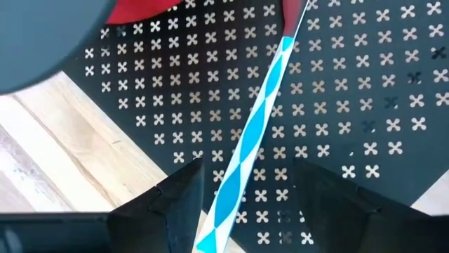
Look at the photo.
<question>tool tip to the blue-and-white checked handle located at (247, 149), distance please</question>
<answer>around 13 mm</answer>
